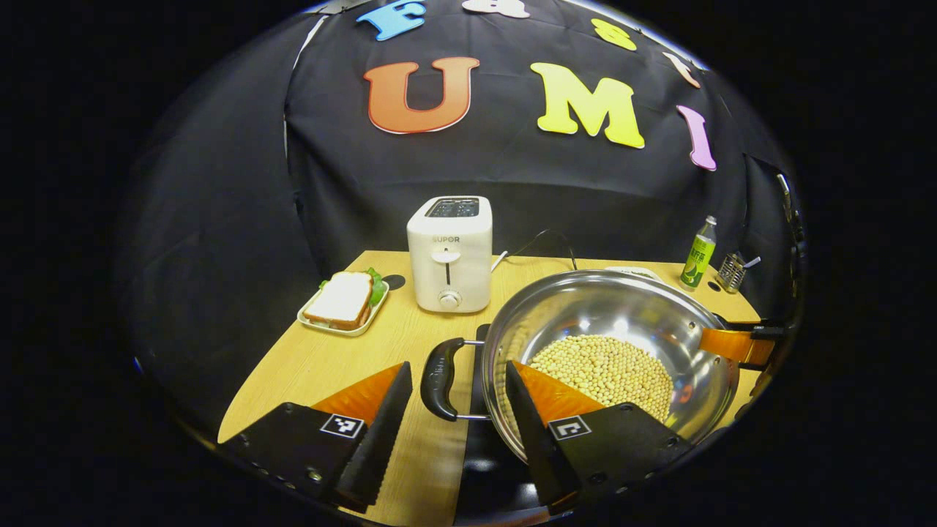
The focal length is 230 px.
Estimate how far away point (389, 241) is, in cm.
60.9
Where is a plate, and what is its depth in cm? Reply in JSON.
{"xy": [304, 320], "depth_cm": 28.6}
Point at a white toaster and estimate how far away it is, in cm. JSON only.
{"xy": [450, 224], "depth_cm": 28.7}
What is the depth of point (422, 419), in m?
0.183
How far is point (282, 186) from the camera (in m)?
0.441
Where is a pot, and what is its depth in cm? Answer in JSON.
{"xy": [616, 304], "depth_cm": 23.4}
